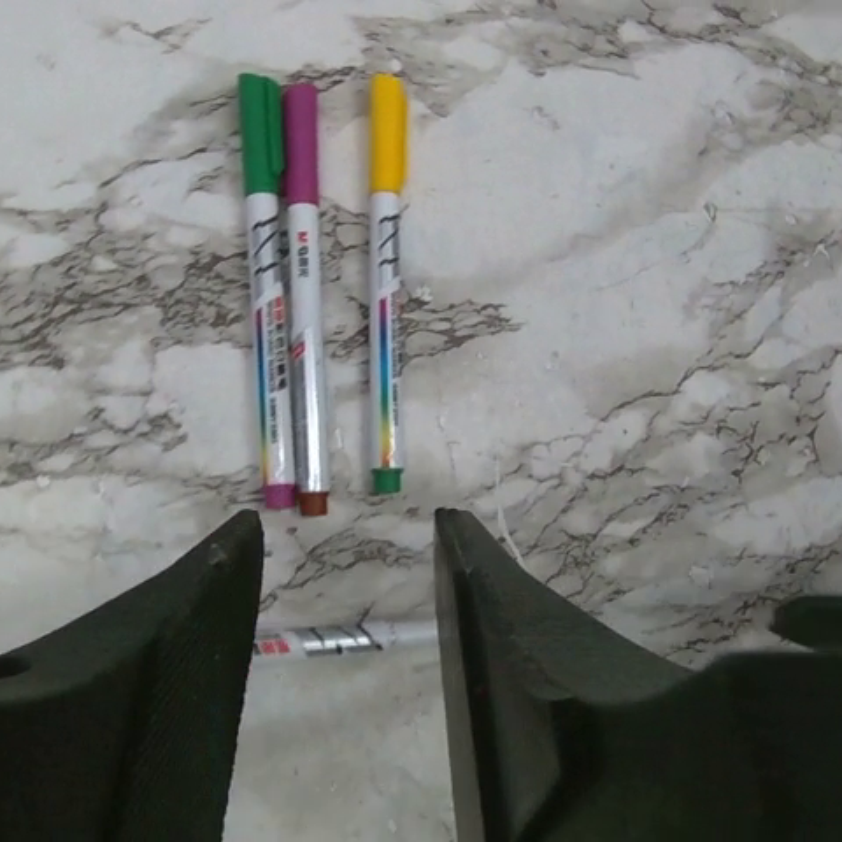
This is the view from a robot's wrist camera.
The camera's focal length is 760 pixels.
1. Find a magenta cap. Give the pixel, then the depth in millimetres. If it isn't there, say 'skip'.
(299, 123), 246 mm
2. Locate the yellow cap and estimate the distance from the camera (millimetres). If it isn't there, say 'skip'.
(386, 132), 256 mm
